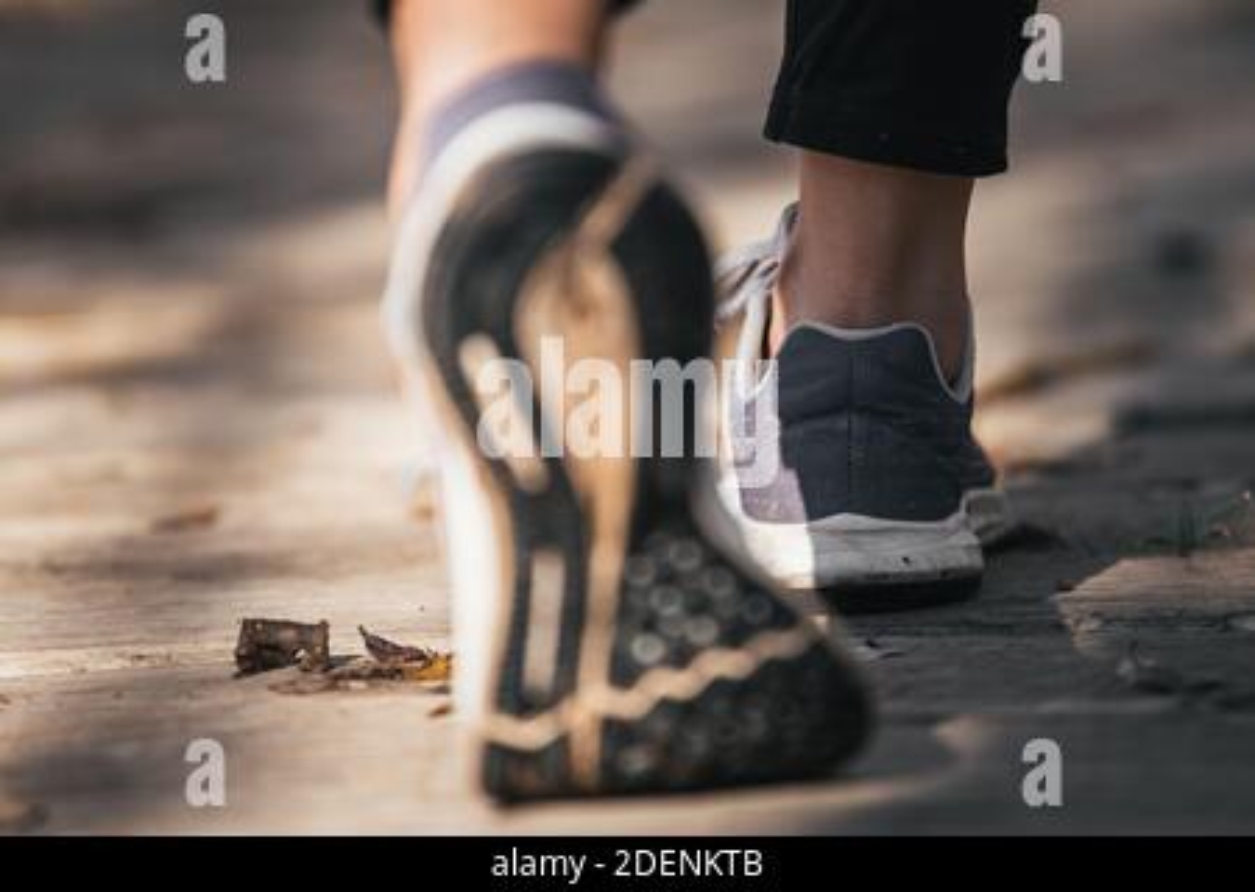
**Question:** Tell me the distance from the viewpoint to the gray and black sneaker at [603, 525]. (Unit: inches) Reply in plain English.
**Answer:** The depth of the gray and black sneaker at [603, 525] is 47.0 inches.

